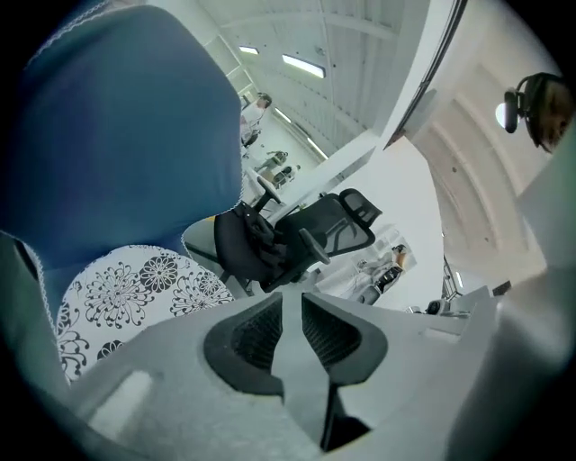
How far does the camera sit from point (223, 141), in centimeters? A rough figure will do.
22
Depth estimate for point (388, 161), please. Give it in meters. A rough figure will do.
2.37
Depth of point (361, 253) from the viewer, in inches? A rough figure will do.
92
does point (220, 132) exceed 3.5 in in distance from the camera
Yep.
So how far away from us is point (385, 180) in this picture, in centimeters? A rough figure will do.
239
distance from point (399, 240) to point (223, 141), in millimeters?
2993
